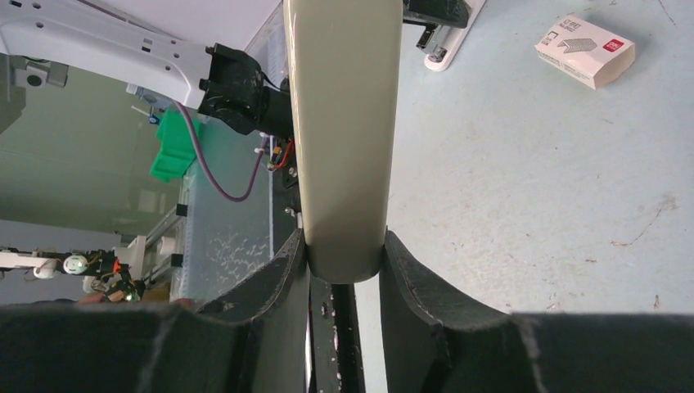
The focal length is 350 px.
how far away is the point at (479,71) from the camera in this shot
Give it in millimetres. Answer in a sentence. The point at (479,71) is at a depth of 315 millimetres.
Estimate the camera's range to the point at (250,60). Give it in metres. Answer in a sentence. The estimated depth of the point at (250,60) from the camera is 0.442 metres.
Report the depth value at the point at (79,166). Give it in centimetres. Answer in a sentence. From where the picture was taken, the point at (79,166) is about 156.3 centimetres away.
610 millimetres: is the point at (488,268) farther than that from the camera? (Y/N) N
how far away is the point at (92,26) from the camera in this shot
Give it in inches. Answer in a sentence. In camera coordinates, the point at (92,26) has a depth of 13.7 inches.
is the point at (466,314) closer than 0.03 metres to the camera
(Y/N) N
